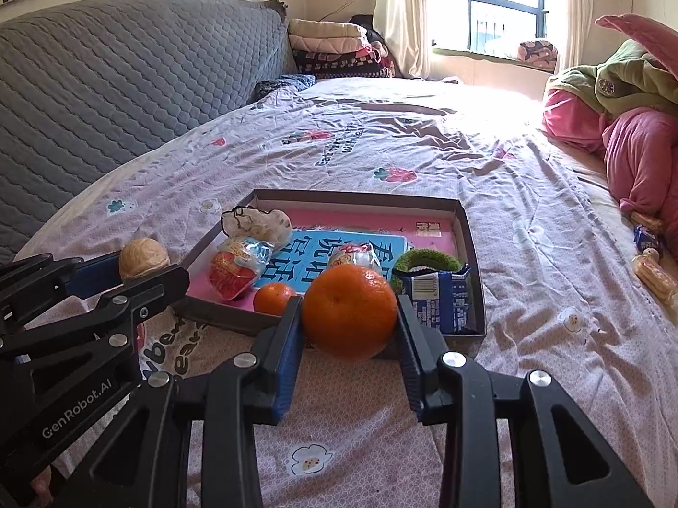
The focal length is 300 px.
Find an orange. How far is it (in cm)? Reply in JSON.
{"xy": [349, 311], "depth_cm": 9.9}
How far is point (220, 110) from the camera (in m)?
1.064
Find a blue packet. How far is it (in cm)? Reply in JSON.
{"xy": [439, 296], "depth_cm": 22.0}
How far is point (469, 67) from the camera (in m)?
2.335
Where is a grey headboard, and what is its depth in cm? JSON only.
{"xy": [170, 60], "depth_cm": 76.5}
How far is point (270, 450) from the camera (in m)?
0.162
